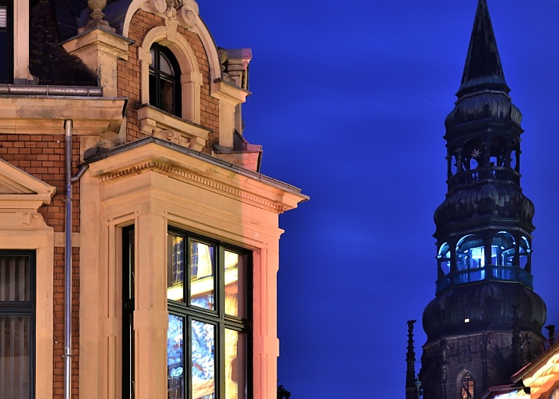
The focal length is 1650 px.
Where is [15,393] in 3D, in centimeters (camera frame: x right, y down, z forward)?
(-329, 242, 2059)

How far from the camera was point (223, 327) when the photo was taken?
2164cm

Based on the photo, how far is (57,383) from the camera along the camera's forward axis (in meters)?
20.5

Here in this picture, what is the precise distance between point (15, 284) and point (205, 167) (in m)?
2.86

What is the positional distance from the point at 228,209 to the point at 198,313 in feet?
5.16

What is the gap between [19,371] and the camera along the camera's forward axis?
2068 centimetres

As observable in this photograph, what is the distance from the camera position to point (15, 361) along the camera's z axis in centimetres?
2070

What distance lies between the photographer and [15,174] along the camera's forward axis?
2085 cm

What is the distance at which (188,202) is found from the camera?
69.7 feet

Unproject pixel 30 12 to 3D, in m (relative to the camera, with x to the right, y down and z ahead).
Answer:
(-3.37, -2.54, 22.30)

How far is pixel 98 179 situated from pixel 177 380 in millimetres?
2765

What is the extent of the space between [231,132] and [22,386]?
5.09 metres

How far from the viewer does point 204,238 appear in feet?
71.1

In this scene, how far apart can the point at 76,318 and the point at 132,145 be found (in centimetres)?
229

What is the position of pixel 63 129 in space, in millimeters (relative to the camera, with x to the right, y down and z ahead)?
(-2781, -897, 21202)

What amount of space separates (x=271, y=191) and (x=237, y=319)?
6.14 ft

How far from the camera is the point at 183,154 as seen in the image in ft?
68.7

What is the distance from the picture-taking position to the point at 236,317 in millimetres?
21989
